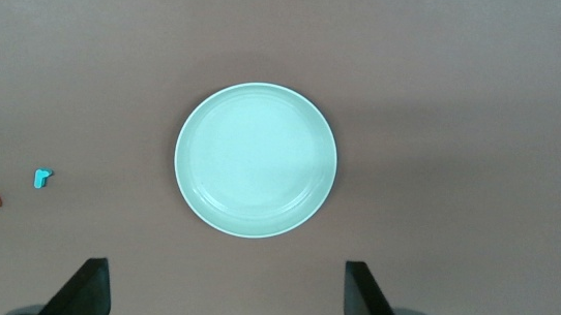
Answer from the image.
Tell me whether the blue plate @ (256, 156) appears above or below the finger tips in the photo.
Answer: Above.
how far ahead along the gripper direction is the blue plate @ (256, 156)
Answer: 0.342 m.
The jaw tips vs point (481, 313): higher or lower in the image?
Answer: Higher.
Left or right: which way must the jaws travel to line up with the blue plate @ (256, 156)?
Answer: Right.
